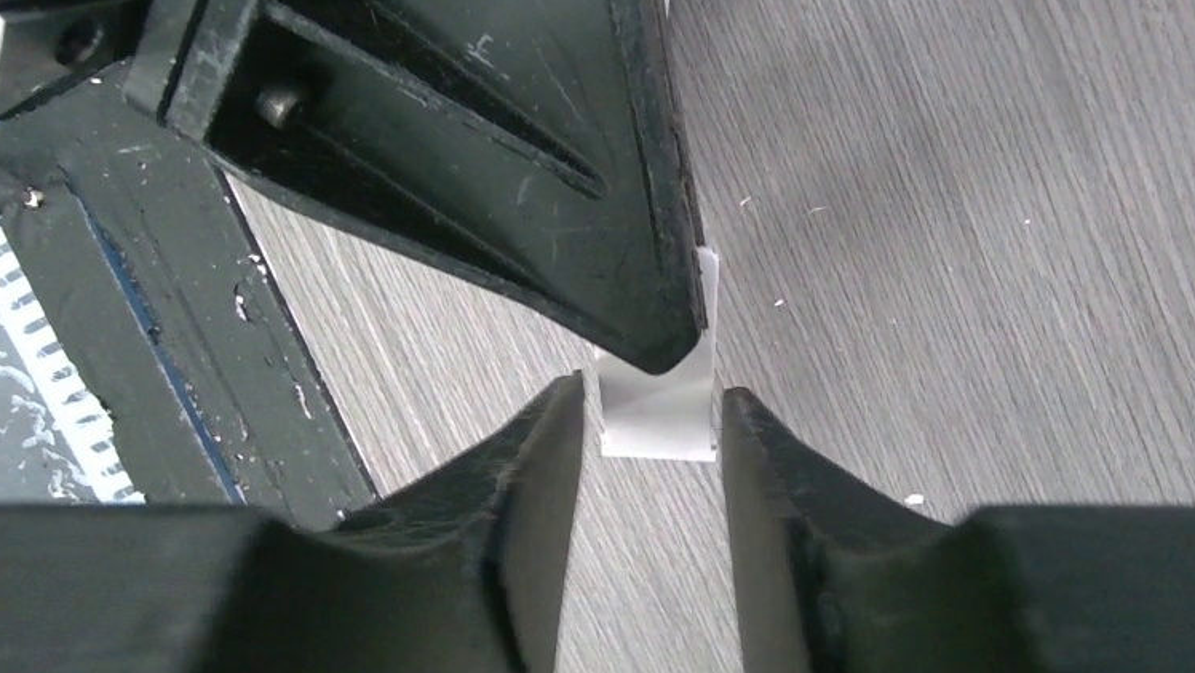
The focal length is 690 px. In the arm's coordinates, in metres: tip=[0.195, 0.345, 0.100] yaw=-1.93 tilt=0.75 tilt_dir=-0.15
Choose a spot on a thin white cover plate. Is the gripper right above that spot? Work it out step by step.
Thin white cover plate: pixel (660, 427)
Going straight down, the gripper lands at: (649, 397)
Error right in the picture ≈ 0.002 m
Error up in the picture ≈ -0.007 m
Picture right, in the arm's axes = (cos(yaw), sin(yaw)) = (cos(-1.93), sin(-1.93)) = (-0.352, -0.936)
Picture up, in the arm's axes = (-sin(yaw), cos(yaw)) = (0.936, -0.352)
Move = error right × picture right + error up × picture up = 0.002 × (-0.352, -0.936) + (-0.007) × (0.936, -0.352) = (-0.007, 0.001) m
Goal = tip + move = (0.195, 0.345) + (-0.007, 0.001) = (0.188, 0.346) m
Length of the move = √((-0.007)² + 0.001²) = 0.007 m
Lined up (within 0.02 m)? 0.007 < 0.02, so yes
